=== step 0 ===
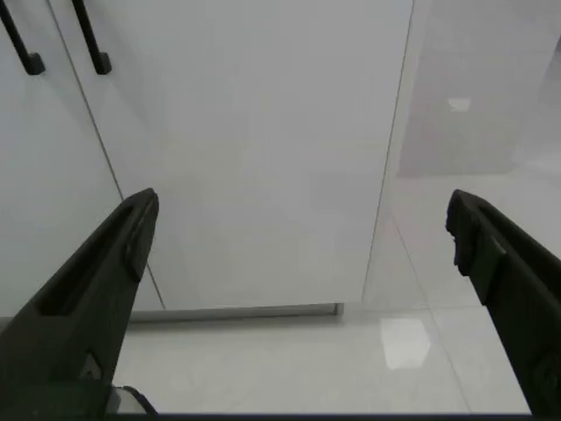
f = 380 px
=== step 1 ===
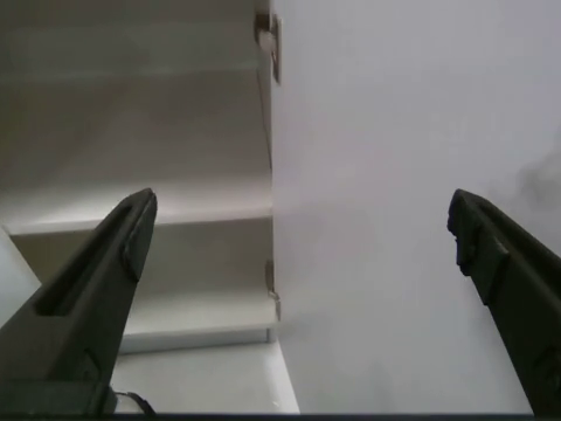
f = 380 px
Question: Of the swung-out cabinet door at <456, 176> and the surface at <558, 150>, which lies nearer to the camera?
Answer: the surface at <558, 150>

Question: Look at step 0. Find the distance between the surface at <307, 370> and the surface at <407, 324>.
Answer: roughly 23.0 cm

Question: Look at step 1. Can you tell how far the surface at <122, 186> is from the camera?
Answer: roughly 55.5 cm

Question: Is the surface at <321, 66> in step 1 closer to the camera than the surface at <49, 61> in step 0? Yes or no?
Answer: yes

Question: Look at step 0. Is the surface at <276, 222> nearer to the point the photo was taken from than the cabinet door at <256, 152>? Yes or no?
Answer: no

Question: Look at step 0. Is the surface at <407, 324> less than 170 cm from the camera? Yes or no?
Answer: yes

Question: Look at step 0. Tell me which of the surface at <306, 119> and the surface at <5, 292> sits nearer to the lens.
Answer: the surface at <306, 119>

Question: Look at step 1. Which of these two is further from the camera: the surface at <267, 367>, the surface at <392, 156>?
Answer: the surface at <267, 367>

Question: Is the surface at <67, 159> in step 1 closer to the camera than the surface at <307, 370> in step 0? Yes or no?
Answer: yes

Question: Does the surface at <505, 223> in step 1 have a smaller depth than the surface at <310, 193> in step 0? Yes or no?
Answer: yes

